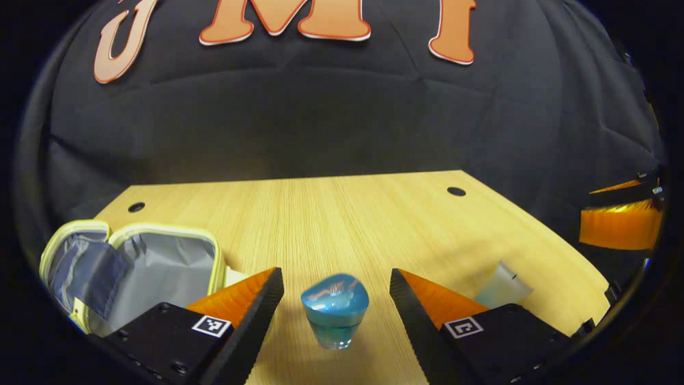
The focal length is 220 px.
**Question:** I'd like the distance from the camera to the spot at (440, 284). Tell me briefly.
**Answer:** Looks like 27.5 cm.

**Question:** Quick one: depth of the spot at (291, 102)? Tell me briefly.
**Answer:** About 47.1 cm from the camera.

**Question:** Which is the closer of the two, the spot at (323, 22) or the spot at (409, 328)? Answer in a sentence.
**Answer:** Pretty sure it's the spot at (409, 328).

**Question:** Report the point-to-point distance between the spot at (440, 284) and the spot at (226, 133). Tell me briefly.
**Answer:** 58.1 cm

